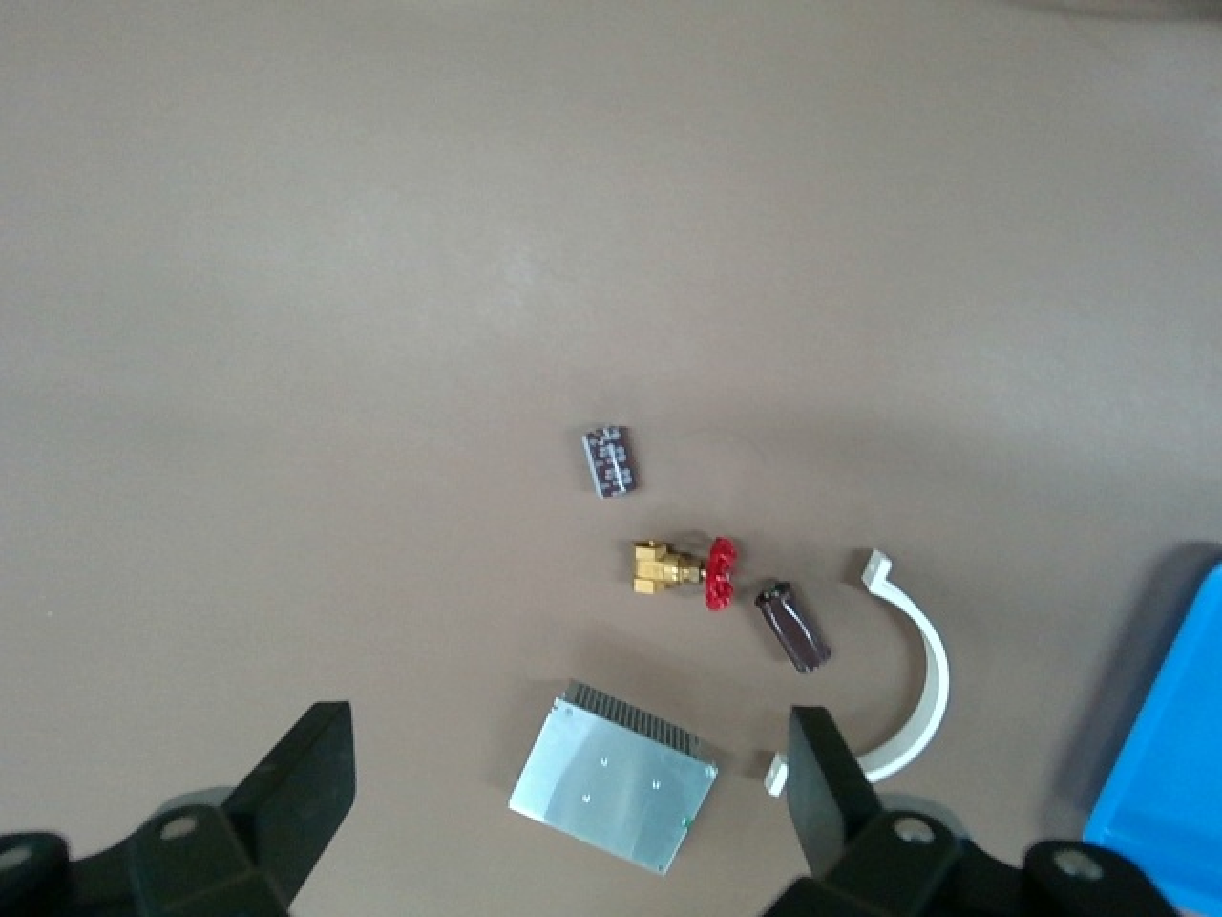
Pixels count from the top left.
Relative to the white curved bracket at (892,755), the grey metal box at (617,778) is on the left in the image.
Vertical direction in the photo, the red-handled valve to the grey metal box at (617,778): down.
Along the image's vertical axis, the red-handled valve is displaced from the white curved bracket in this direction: up.
